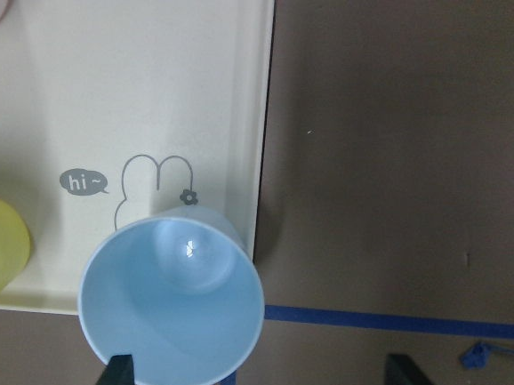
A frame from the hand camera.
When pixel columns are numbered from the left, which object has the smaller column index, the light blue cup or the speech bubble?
the speech bubble

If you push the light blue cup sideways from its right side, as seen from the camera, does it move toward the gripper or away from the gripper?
away from the gripper

